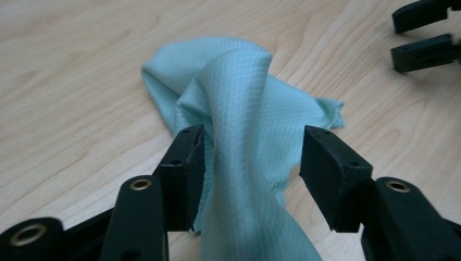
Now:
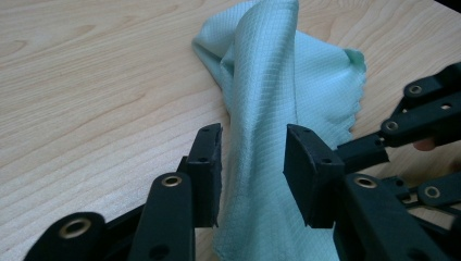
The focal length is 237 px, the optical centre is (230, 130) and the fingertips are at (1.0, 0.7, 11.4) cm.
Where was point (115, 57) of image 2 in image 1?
[58, 108]
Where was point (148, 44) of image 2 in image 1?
[94, 85]
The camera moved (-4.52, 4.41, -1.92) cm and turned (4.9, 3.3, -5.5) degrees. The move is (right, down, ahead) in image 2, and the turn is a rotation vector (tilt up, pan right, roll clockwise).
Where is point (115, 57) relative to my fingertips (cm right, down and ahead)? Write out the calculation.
Match in image 1: (58, 108)
Lens distortion: small
Corrected for the turn = (58, 108) rotated by (-4.9, -3.3, 5.5) degrees = (40, 110)
Shift in x = 40 - 115 = -75 px
Pixels from centre = 40 - 230 = -190 px
Depth = (focal length · move right - pixels from centre · move ahead) / shift = (237 · (-4.52) - (-190) · (-1.92)) / (-75) = (-1071.24 - 364.8) / (-75) = -1436.04 / (-75) = 19.1 cm
Right of the camera = (x - centre x) · depth / focal length = (115 - 230) · 19.1 / 237 = -9.3 cm
Down from the camera = (y - centre y) · depth / focal length = (57 - 130) · 19.1 / 237 = -5.9 cm
Offset = (right, down, depth) - fingertips = (-9.3, -5.9, 19.1) - (1.0, 0.7, 11.4) = (-10.3, -6.6, 7.7) cm
Would the fingertips close on that exact spot? no
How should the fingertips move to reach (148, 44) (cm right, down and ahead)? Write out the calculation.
Match in image 1: (94, 85)
Lens distortion: small
Corrected for the turn = (94, 85) rotated by (-4.9, -3.3, 5.5) degrees = (82, 91)
Shift in x = 82 - 148 = -66 px
Pixels from centre = 82 - 230 = -148 px
Depth = (focal length · move right - pixels from centre · move ahead) / shift = (237 · (-4.52) - (-148) · (-1.92)) / (-66) = (-1071.24 - 284.16) / (-66) = -1355.4 / (-66) = 20.5 cm
Right of the camera ≈ -7.2 cm
Down from the camera ≈ -7.6 cm
Offset = (right, down, depth) - fingertips = (-7.2, -7.6, 20.5) - (1.0, 0.7, 11.4) = (-8.2, -8.3, 9.1) cm
Would the fingertips close on that exact spot? no
